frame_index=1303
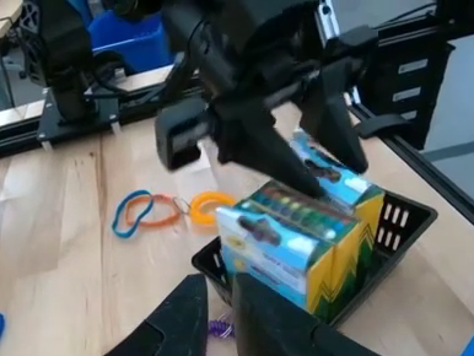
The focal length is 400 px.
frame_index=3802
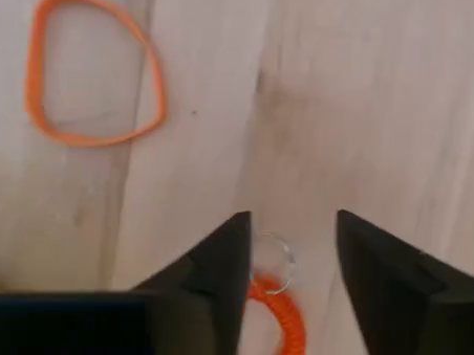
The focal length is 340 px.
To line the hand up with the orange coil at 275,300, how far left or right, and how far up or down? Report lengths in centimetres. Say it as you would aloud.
left one centimetre, down five centimetres
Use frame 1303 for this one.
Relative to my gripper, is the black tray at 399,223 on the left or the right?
right
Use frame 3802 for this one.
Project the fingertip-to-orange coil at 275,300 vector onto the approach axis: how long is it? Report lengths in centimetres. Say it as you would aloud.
two centimetres
